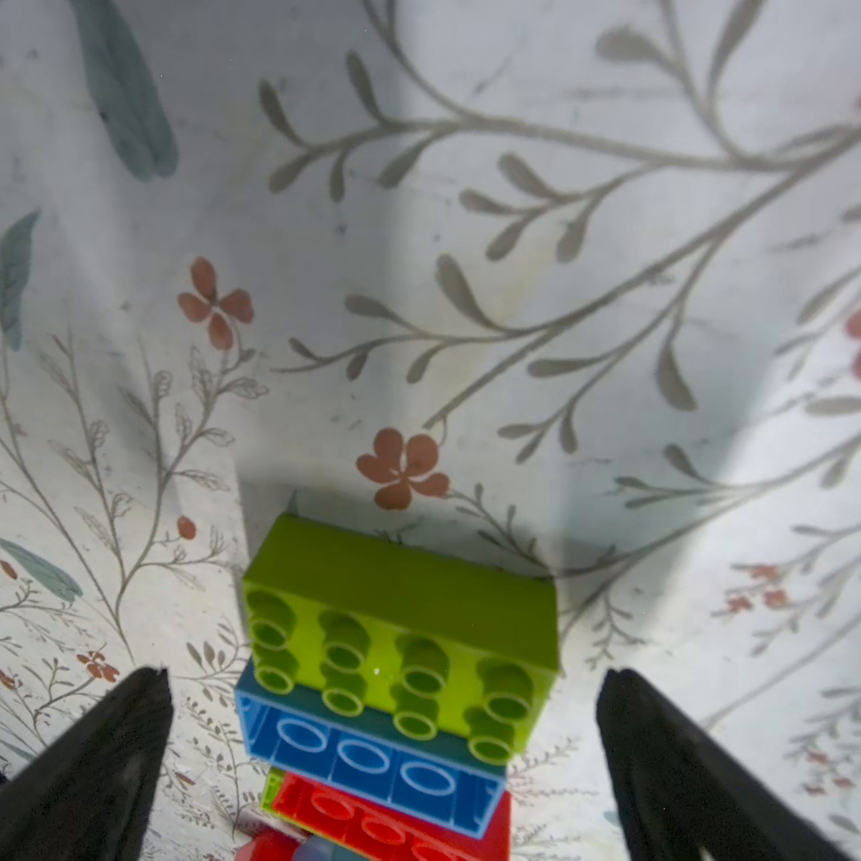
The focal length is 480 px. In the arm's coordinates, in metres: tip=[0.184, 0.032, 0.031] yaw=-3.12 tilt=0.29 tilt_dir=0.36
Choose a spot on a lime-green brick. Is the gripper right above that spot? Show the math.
Lime-green brick: pixel (418, 635)
Going straight down, the gripper lands at: (399, 675)
Offset right in the picture ~ 0.003 m
Offset up in the picture ~ 0.011 m
Picture right, in the arm's axes = (cos(yaw), sin(yaw)) = (cos(-3.12), sin(-3.12)) = (-1.000, -0.022)
Picture up, in the arm's axes = (-sin(yaw), cos(yaw)) = (0.022, -1.000)
Move = offset right * picture right + offset up * picture up = 0.003 * (-1.000, -0.022) + 0.011 * (0.022, -1.000) = (-0.003, -0.011) m
Goal = tip + move = (0.184, 0.032) + (-0.003, -0.011) = (0.181, 0.021) m
Distance to move = sqrt((-0.003)**2 + (-0.011)**2) = 0.011 m
Lined up (within 0.02 m)? 0.011 < 0.02, so yes
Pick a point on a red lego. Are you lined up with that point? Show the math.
Red lego: pixel (379, 832)
Going straight down, the gripper lands at: (399, 675)
Offset right in the picture ~ -0.005 m
Offset up in the picture ~ -0.078 m
Picture right, in the arm's axes = (cos(yaw), sin(yaw)) = (cos(-3.12), sin(-3.12)) = (-1.000, -0.022)
Picture up, in the arm's axes = (-sin(yaw), cos(yaw)) = (0.022, -1.000)
Move = offset right * picture right + offset up * picture up = -0.005 * (-1.000, -0.022) + (-0.078) * (0.022, -1.000) = (0.003, 0.078) m
Goal = tip + move = (0.184, 0.032) + (0.003, 0.078) = (0.187, 0.110) m
Distance to move = sqrt(0.003**2 + 0.078**2) = 0.078 m
Lined up (within 0.02 m)? 0.078 >= 0.02, so no
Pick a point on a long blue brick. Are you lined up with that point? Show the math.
Long blue brick: pixel (427, 778)
Going straight down, the gripper lands at: (399, 675)
Offset right in the picture ~ 0.007 m
Offset up in the picture ~ -0.040 m
Picture right, in the arm's axes = (cos(yaw), sin(yaw)) = (cos(-3.12), sin(-3.12)) = (-1.000, -0.022)
Picture up, in the arm's axes = (-sin(yaw), cos(yaw)) = (0.022, -1.000)
Move = offset right * picture right + offset up * picture up = 0.007 * (-1.000, -0.022) + (-0.040) * (0.022, -1.000) = (-0.008, 0.040) m
Goal = tip + move = (0.184, 0.032) + (-0.008, 0.040) = (0.176, 0.072) m
Distance to move = sqrt((-0.008)**2 + 0.040**2) = 0.041 m
Lined up (within 0.02 m)? 0.041 >= 0.02, so no
